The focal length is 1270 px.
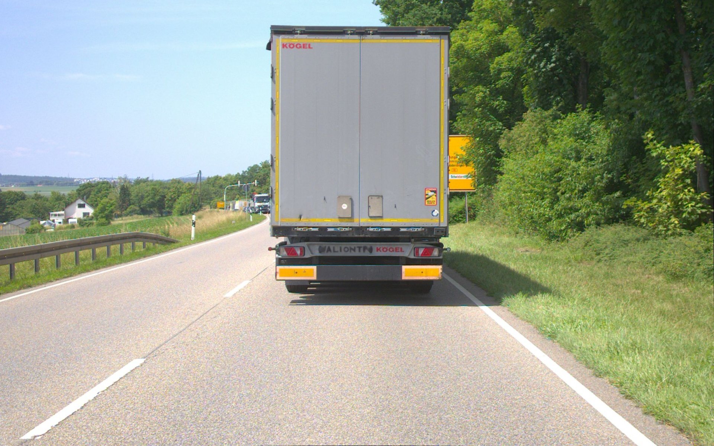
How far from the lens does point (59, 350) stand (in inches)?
526

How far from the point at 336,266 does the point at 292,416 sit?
9052 mm

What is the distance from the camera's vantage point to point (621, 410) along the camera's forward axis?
9.37 meters

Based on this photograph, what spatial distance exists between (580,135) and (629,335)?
24742 millimetres

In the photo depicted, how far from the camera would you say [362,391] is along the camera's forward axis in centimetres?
1026

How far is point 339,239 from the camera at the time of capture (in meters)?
20.9

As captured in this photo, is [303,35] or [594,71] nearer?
[303,35]

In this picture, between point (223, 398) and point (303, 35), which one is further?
point (303, 35)

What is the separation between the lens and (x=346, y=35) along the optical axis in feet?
57.4

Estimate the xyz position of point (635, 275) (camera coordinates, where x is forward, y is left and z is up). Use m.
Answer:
(24.77, -5.46, -1.11)

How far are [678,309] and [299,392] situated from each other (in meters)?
9.61

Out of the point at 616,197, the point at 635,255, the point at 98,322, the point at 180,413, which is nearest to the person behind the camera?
the point at 180,413

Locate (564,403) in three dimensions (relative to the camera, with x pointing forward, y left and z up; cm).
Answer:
(977, -161, -141)

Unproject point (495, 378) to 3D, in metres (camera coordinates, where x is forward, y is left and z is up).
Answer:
(11.14, -1.23, -1.39)

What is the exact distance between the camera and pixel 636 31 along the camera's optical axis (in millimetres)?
29517

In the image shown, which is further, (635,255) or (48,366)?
(635,255)

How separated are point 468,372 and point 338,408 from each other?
238 centimetres

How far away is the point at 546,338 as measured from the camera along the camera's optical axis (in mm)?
14471

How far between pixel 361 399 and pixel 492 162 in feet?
167

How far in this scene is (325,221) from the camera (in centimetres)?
1747

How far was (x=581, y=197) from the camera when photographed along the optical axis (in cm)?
3579

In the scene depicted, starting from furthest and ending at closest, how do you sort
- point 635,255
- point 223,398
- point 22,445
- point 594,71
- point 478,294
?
point 594,71 > point 635,255 > point 478,294 > point 223,398 > point 22,445

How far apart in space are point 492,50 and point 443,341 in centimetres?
4783
